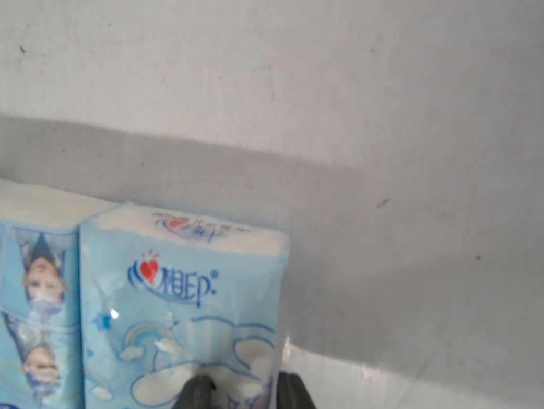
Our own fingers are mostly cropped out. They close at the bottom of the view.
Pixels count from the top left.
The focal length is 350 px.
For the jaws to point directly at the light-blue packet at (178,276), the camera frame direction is up.
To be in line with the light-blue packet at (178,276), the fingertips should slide 0.6 in left.
